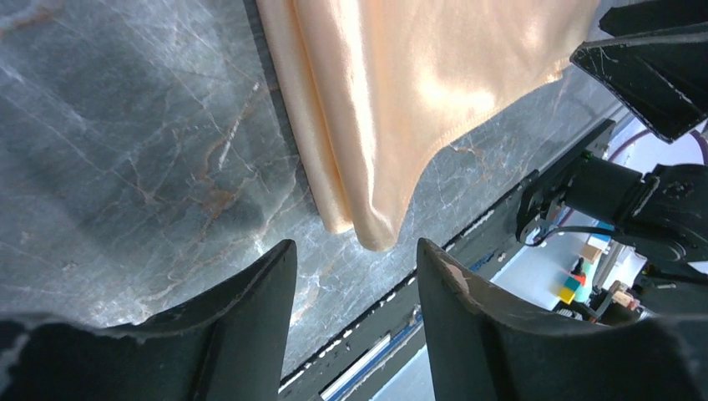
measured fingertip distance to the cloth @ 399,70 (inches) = 3
